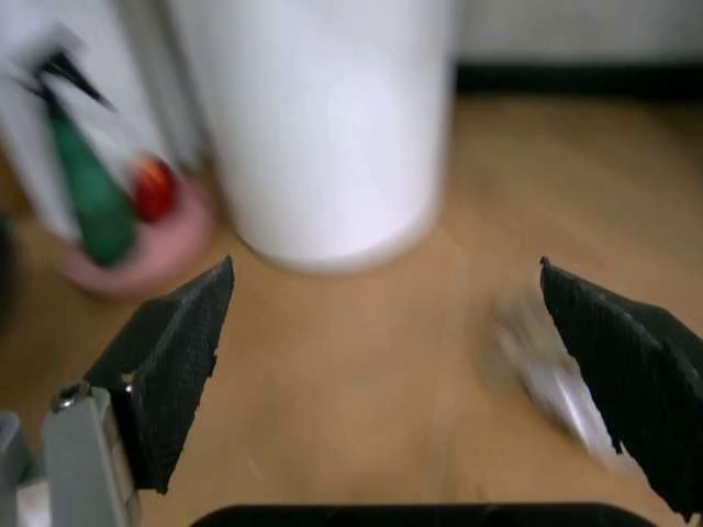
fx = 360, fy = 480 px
Say whether the tissue seen at <549, 380> is located less than 160 mm from the camera that shot this. Answer yes or no. -> No
Depth ordering question: the surface at <369, 455> in front of the surface at <42, 181> relative to the camera? Answer yes or no. -> Yes
Would you say the surface at <473, 178> lies more than 300 mm from where the camera is? Answer yes or no. -> Yes
Depth of the surface at <405, 450> from the viewer in millimetres? Tell me briefly. -> 316 mm, roughly.
Please tell me the depth of the surface at <565, 222> as seen from the camera. Report lengths in millimetres. Answer in a sentence. -> Its depth is about 481 mm.
